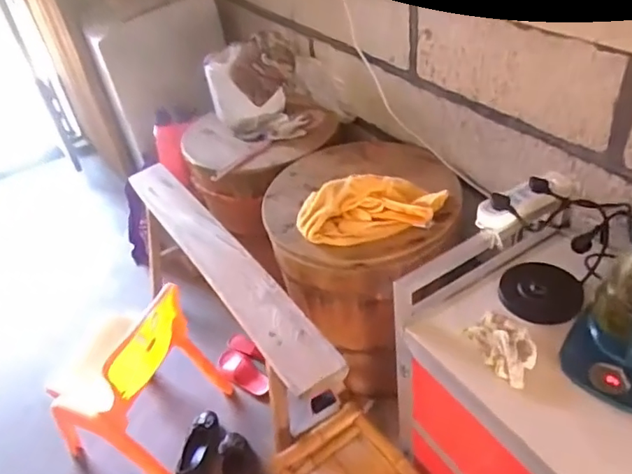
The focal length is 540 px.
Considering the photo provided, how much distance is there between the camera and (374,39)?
4.877ft

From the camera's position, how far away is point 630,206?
41.00 inches

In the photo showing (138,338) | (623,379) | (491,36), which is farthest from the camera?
(138,338)

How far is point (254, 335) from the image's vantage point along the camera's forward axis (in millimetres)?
1267

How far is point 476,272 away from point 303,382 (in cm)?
44.0

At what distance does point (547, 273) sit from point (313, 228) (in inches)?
20.04

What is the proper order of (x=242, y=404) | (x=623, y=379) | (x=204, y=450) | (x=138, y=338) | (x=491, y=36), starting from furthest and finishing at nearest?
(x=242, y=404), (x=204, y=450), (x=138, y=338), (x=491, y=36), (x=623, y=379)

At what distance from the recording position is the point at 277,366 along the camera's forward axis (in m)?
1.202

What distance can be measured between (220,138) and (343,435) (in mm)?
1031

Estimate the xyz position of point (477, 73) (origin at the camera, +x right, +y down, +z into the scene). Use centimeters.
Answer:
(36.9, -37.4, 122.2)

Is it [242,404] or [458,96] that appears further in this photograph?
[242,404]

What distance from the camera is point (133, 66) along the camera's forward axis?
219.5cm

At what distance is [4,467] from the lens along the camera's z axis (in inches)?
73.91

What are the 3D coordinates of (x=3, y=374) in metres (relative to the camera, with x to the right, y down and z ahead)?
(-1.097, 0.483, 1.884)

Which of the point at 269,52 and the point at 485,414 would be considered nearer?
the point at 485,414

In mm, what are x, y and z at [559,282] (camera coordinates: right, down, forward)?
(458, 85, 1008)

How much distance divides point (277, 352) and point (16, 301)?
1205 millimetres

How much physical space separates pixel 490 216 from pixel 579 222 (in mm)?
248

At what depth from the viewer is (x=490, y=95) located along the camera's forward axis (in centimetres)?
122.9

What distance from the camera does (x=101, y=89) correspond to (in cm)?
258.3

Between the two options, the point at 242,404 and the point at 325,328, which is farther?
the point at 242,404

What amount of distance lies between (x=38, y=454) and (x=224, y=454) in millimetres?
851

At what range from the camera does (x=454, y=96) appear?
134.7 centimetres
